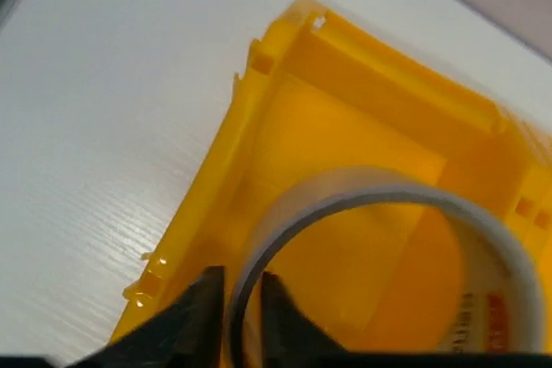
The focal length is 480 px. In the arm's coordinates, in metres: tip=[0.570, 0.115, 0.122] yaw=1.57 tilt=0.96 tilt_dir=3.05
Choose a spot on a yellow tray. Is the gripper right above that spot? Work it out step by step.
Yellow tray: at (326, 99)
Going straight down, the gripper lands at: (224, 274)
Offset right in the image ≈ 0.051 m
Offset up in the image ≈ 0.091 m
Image right, in the arm's axes = (cos(yaw), sin(yaw)) = (cos(1.57), sin(1.57)) = (0.001, 1.000)
Image up, in the arm's axes = (-sin(yaw), cos(yaw)) = (-1.000, 0.001)
Move = offset right * image right + offset up * image up = 0.051 * (0.001, 1.000) + 0.091 * (-1.000, 0.001) = (-0.091, 0.051) m
Goal = tip + move = (0.570, 0.115) + (-0.091, 0.051) = (0.479, 0.166) m
Length of the move = sqrt((-0.091)^2 + 0.051^2) = 0.104 m
Lined up (within 0.02 m)? 0.104 >= 0.02, so no
